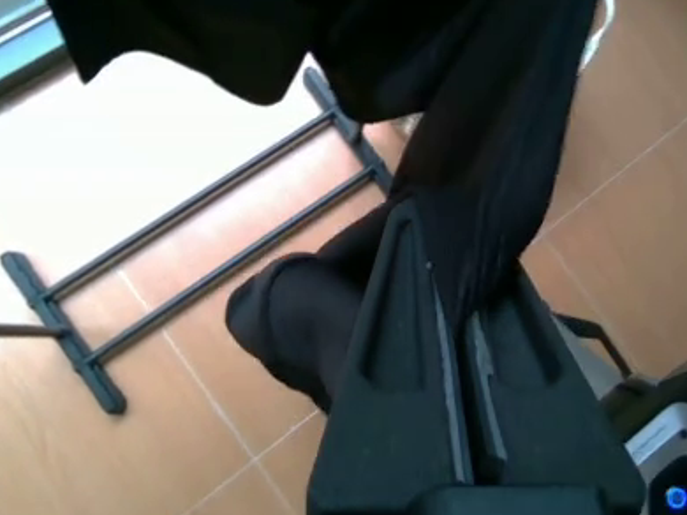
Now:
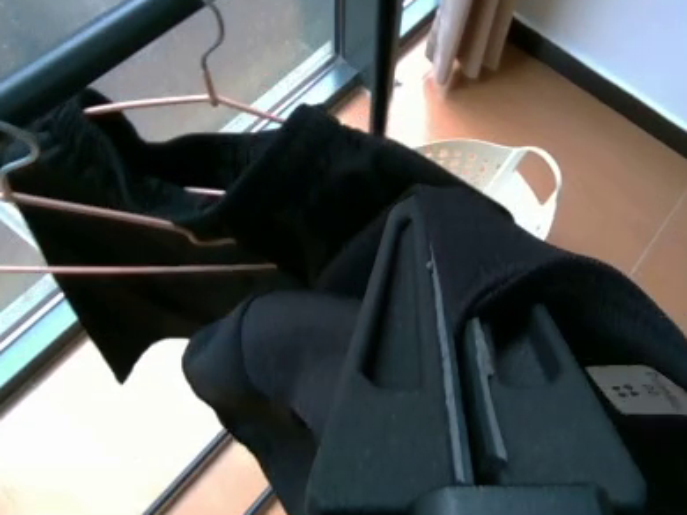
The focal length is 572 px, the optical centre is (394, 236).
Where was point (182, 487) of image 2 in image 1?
[144, 242]
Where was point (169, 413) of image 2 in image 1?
[143, 169]
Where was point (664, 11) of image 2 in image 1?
out of view
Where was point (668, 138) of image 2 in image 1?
out of view
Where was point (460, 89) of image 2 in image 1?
out of view
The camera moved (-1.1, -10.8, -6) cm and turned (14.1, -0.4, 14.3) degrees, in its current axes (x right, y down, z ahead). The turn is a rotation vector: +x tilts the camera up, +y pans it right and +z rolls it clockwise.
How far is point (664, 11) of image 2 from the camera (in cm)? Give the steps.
Same point in image 1: out of view, so can't triangulate
Estimated depth ≈ 142.9 cm
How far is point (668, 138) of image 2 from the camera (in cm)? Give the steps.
Same point in image 1: out of view, so can't triangulate
Estimated depth ≈ 167.0 cm
